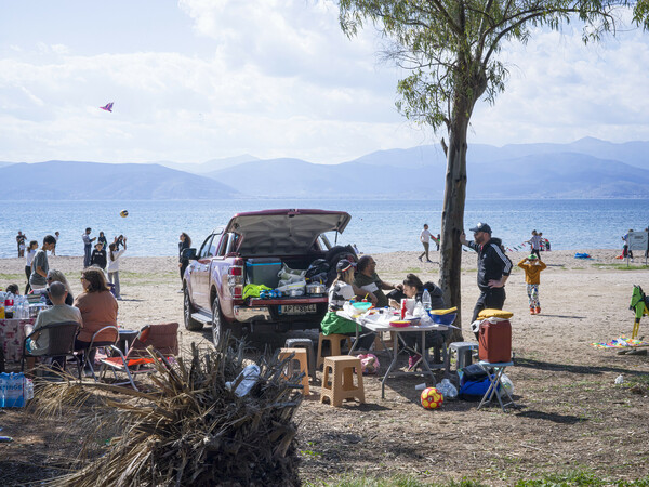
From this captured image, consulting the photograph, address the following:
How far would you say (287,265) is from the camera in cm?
1103

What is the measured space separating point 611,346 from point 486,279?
2.53 metres

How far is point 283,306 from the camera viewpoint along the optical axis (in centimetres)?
967

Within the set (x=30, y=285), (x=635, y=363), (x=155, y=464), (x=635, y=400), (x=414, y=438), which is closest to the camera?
(x=155, y=464)

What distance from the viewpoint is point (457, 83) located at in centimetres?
992

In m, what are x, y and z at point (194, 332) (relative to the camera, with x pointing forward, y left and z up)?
(12.36, 2.28, -1.56)

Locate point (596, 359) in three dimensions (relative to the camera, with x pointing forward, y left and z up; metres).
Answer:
(9.45, -3.63, -1.55)

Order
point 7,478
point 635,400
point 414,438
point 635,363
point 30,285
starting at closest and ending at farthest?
point 7,478 < point 414,438 < point 635,400 < point 635,363 < point 30,285

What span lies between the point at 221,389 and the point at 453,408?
14.4 ft

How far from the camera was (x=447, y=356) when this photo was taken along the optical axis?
830 centimetres

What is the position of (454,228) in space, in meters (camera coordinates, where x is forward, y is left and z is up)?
(9.86, -1.82, 0.20)

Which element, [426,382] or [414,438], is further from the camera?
[426,382]

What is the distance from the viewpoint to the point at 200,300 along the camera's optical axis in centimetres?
1161

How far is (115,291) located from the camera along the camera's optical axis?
17.6 m

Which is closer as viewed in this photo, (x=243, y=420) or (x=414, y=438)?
(x=243, y=420)

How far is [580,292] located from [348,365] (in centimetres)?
1193

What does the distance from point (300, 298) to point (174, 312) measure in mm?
5774

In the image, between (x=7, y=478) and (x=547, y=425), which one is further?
(x=547, y=425)

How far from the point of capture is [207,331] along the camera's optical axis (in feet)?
41.1

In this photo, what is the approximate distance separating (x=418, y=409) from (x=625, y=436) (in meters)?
1.98

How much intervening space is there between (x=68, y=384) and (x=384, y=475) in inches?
99.4

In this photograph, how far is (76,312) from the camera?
778cm

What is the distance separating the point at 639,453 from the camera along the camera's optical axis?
17.9 feet
